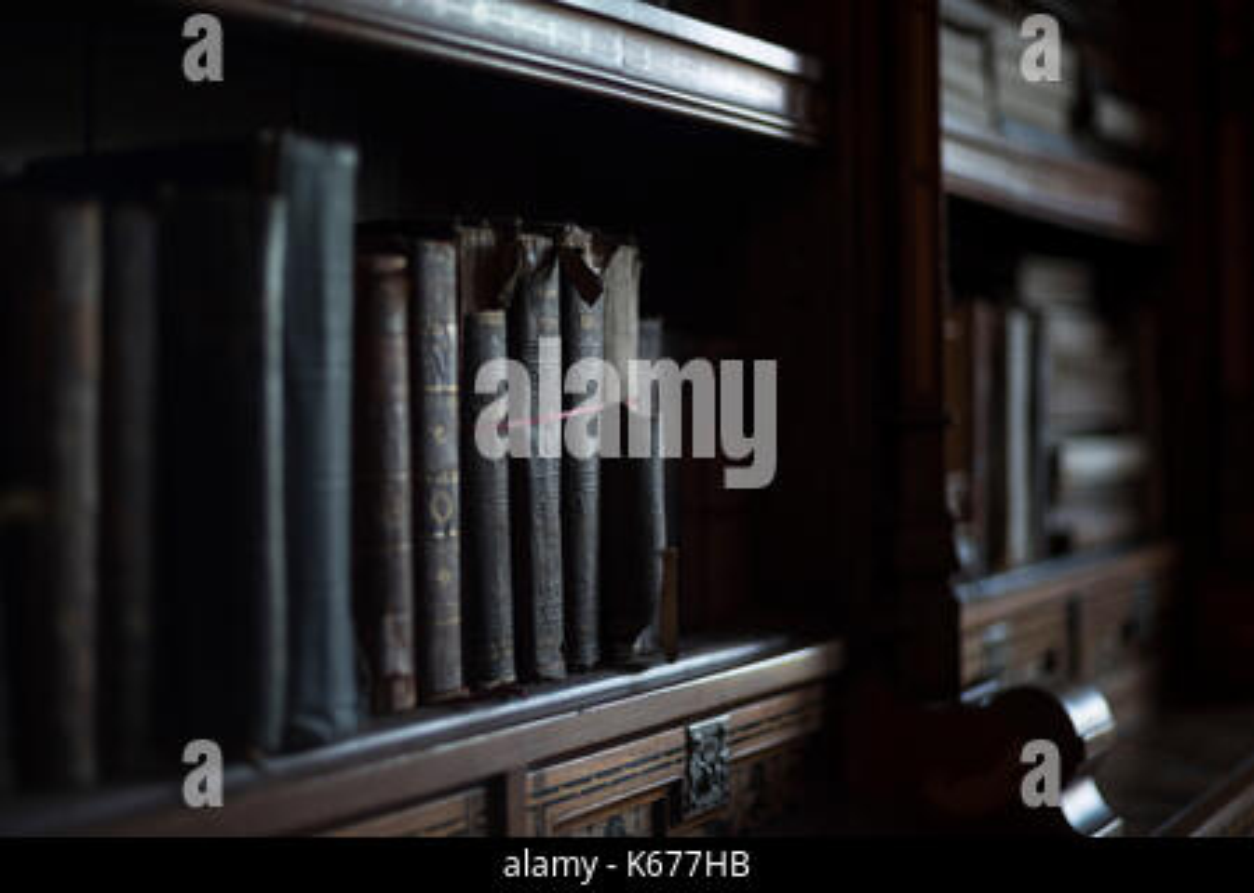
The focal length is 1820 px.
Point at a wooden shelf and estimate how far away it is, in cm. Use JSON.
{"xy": [1051, 185], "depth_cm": 157.1}
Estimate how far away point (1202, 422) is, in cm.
186.1
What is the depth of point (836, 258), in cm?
129.9
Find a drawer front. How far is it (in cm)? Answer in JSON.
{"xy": [680, 777], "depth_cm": 115.5}
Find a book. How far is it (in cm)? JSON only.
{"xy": [303, 378], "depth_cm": 95.5}
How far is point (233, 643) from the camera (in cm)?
92.9
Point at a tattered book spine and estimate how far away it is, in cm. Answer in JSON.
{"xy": [127, 484], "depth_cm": 90.5}
